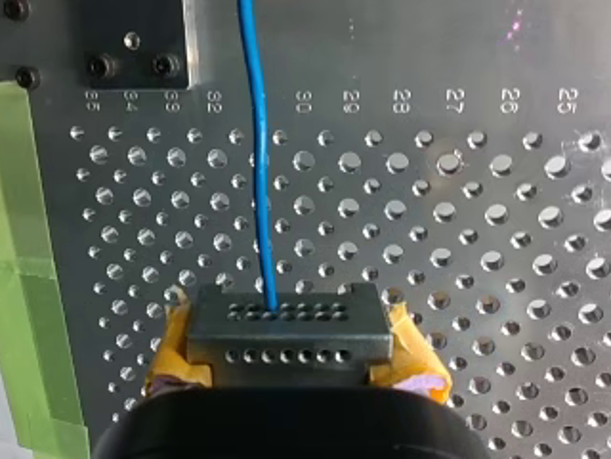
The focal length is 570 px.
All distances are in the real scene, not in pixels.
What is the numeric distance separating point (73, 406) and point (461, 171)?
0.252m

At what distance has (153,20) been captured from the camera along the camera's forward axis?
0.241 meters

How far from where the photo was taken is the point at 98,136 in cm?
26.9

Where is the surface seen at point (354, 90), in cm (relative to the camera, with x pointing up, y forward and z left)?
(5.6, 23.6, -2.0)

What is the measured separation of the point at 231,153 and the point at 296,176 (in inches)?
1.23

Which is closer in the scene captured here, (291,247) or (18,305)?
(291,247)

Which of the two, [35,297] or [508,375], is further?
[35,297]

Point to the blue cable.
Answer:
(256,144)

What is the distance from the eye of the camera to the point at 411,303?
259 millimetres

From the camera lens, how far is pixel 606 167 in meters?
0.224

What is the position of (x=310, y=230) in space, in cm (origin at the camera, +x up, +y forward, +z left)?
(0.0, 25.9, -0.2)

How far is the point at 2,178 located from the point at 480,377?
0.829 ft

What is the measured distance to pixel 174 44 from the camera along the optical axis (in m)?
0.242

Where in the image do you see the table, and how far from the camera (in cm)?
(539, 238), 23.8 cm

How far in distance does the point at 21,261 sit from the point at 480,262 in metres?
0.233

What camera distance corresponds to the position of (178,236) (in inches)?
10.90

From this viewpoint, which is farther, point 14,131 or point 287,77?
point 14,131

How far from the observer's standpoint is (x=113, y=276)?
0.292m

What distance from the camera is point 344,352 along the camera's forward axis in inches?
4.40
